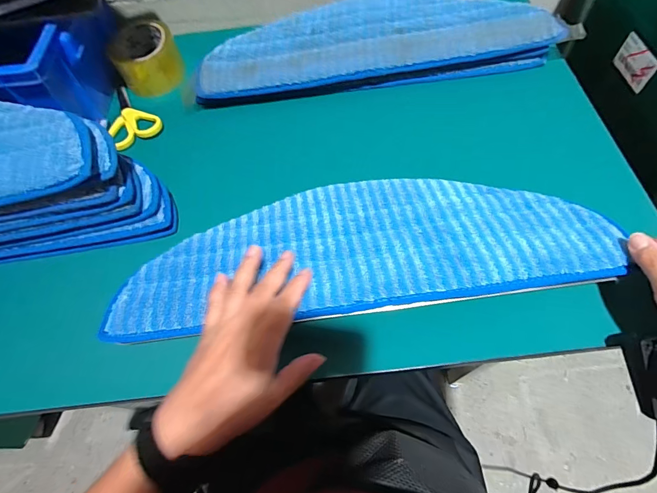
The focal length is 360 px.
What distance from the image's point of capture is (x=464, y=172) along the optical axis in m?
0.703

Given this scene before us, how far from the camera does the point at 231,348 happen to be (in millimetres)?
267

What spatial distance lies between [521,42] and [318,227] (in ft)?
1.321

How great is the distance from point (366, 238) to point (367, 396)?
0.290 m

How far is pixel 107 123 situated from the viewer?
54.6 centimetres

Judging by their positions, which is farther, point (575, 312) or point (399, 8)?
point (399, 8)

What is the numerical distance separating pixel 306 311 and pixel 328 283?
0.034m

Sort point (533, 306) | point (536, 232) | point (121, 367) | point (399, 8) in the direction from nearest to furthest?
point (536, 232) < point (533, 306) < point (399, 8) < point (121, 367)

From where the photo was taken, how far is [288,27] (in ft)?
1.819

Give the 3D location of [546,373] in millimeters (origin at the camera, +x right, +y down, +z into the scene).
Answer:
(624, 362, 993)

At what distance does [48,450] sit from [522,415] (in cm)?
131.8

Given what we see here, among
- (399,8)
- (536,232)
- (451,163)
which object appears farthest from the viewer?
(451,163)

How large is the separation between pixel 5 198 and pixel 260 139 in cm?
37.2

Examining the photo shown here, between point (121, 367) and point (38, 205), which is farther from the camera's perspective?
point (121, 367)

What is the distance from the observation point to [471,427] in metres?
0.942

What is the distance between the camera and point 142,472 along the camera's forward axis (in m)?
0.242

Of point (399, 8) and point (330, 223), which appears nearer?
point (330, 223)

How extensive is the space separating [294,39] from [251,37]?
0.213 feet

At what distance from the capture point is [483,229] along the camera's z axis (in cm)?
36.4

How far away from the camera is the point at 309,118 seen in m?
0.669

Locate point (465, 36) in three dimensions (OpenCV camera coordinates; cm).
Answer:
(19.5, -29.7, 51.4)

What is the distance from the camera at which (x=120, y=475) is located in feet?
0.814

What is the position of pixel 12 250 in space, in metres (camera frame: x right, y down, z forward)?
(-0.362, 0.005, 0.424)
